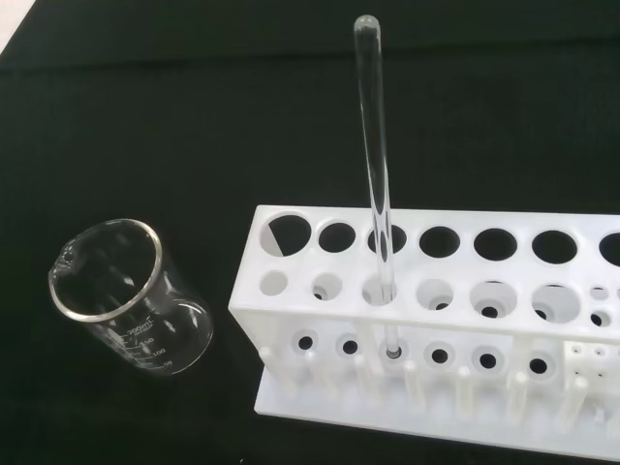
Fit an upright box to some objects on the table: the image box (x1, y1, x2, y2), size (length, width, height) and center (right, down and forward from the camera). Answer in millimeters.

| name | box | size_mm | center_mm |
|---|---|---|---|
| glass beaker | [48, 219, 213, 375] | [71, 65, 96] | [-110, 46, 384] |

